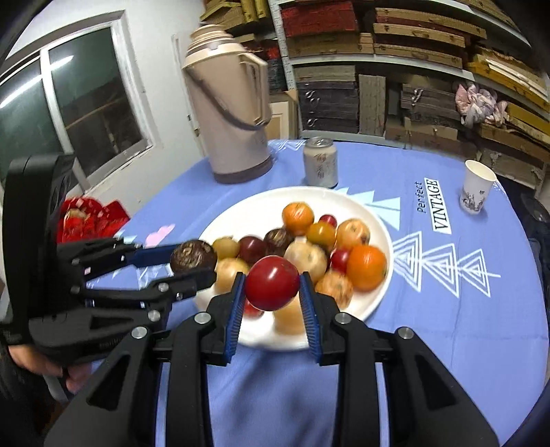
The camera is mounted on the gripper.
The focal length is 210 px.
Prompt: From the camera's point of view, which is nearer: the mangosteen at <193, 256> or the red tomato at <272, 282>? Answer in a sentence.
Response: Checking the mangosteen at <193, 256> against the red tomato at <272, 282>, the one with less depth is the red tomato.

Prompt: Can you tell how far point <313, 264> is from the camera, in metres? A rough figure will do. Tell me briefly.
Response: In camera coordinates, point <313, 264> has a depth of 0.20 metres.

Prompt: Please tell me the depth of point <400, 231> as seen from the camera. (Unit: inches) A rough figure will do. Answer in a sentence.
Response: Relative to the camera, point <400, 231> sits at a depth of 11 inches.

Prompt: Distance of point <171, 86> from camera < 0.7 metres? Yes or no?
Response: no

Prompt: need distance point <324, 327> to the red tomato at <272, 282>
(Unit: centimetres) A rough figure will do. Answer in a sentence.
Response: Point <324, 327> and the red tomato at <272, 282> sit about 4 centimetres from each other.

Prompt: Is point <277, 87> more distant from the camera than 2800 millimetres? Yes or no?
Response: no

